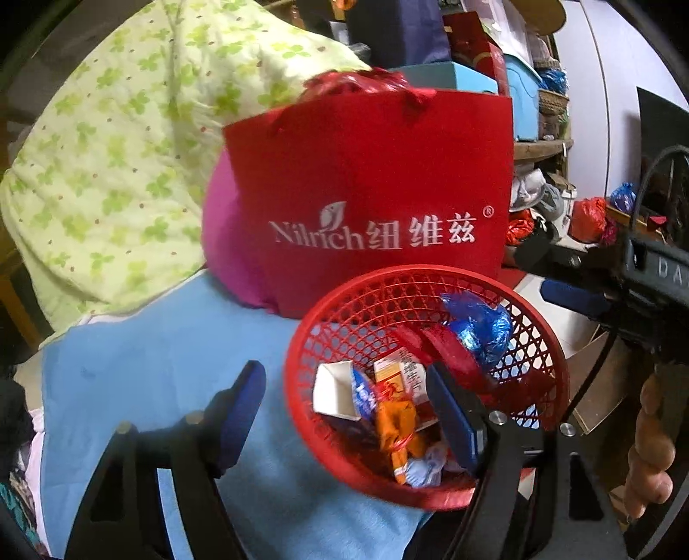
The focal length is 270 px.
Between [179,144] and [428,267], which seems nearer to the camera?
[428,267]

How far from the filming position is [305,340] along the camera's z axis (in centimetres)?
22.3

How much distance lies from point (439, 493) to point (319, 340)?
0.556 ft

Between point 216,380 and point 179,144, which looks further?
point 179,144

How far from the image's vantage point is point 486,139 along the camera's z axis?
0.655ft

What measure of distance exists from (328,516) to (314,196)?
338 millimetres

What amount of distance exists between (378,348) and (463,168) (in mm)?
227

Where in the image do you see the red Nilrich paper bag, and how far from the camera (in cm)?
[370, 194], 24.8 cm

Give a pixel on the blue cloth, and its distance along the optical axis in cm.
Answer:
(142, 375), 38.8 cm

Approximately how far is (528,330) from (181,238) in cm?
96.2

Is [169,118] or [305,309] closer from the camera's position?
[305,309]

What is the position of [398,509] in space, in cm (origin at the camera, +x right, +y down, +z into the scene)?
(5.5, 21.7, 19.7)

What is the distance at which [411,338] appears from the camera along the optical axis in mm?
243

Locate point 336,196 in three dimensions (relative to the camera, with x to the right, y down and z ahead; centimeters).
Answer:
(-0.7, -10.1, 25.8)

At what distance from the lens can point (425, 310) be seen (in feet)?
0.996

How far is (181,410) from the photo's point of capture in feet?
1.041

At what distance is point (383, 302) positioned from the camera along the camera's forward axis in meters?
0.295

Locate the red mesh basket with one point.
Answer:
[538, 345]

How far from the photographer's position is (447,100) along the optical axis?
0.177 meters

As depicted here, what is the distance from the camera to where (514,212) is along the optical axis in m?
0.962
